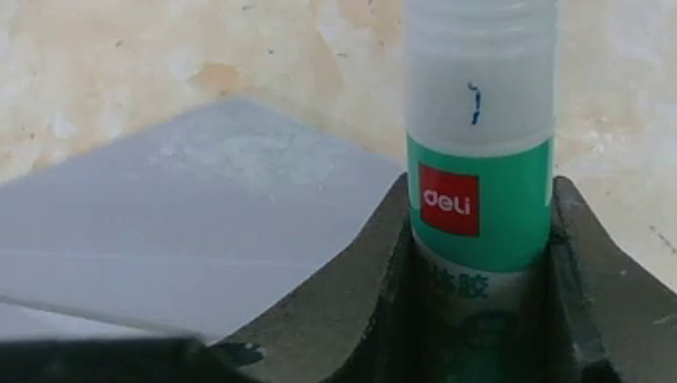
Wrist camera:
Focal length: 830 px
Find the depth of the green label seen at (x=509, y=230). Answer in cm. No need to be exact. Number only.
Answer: 11
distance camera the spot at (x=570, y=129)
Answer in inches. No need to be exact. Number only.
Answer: 11
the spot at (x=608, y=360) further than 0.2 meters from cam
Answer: No
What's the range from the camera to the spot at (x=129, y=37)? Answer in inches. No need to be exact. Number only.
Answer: 14
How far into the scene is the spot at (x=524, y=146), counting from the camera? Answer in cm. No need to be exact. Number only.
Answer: 10
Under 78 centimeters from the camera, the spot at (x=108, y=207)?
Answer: Yes
